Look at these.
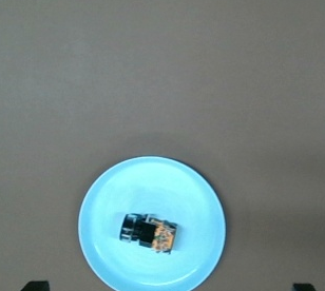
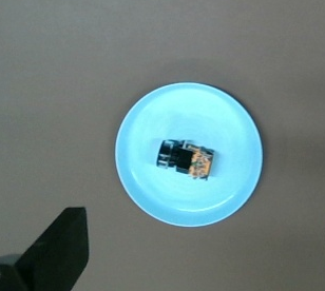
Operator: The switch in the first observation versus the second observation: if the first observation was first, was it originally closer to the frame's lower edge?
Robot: Yes
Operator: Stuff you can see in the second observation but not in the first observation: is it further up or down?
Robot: Down
